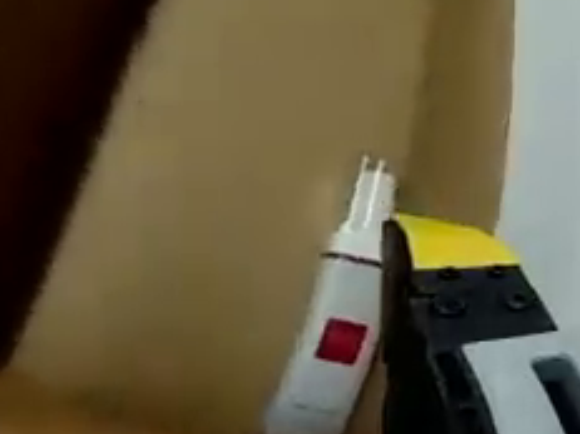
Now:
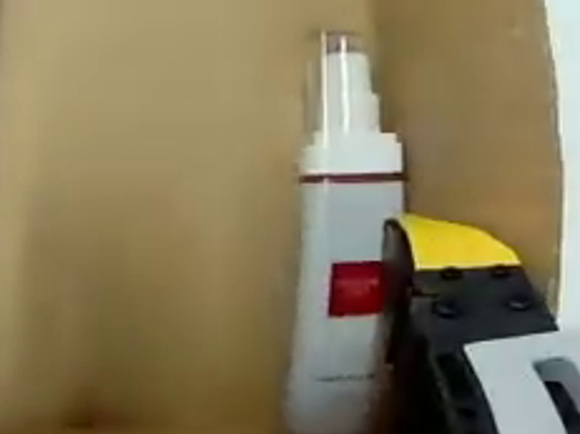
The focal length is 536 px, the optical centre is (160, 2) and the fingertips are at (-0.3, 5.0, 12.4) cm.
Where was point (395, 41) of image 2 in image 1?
[418, 171]
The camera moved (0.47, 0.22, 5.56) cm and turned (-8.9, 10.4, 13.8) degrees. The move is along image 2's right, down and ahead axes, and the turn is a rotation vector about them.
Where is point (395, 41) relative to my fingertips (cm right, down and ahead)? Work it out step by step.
Match in image 1: (418, 171)
Lens distortion: too large to triangulate
Depth ≈ 14.7 cm
Right of the camera ≈ 6.9 cm
Down from the camera ≈ 1.1 cm
From the fingertips = (right, down, depth) − fingertips = (6.9, 1.1, 14.7) − (-0.3, 5.0, 12.4) = (7.2, -3.9, 2.3) cm
Between the fingers? no
